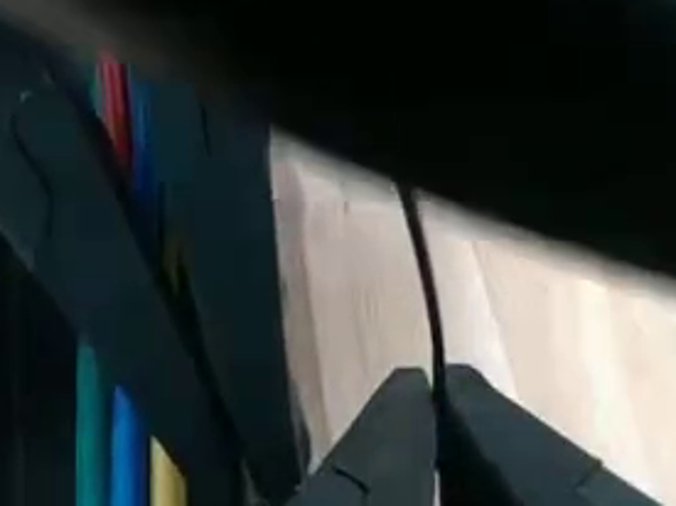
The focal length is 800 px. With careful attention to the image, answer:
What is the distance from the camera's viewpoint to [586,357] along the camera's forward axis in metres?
0.146

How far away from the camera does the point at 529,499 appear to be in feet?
0.220

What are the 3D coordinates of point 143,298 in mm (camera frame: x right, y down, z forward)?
(-25, 6, 102)

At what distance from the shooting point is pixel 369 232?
6.11 inches

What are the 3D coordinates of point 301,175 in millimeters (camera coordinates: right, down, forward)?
(-7, -15, 161)

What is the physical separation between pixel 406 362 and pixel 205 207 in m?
0.060

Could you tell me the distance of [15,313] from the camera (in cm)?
13.7

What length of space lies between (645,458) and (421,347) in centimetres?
4.4

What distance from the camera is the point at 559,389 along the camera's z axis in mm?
143

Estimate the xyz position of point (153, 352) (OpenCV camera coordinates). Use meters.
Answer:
(-0.024, 0.013, 0.104)

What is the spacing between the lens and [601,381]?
0.144 metres

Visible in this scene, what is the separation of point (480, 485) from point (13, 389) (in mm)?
87

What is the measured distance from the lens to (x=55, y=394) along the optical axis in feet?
0.434

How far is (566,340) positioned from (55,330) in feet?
0.300

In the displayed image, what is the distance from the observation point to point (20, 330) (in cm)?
13.6

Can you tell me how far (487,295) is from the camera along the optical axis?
0.494ft
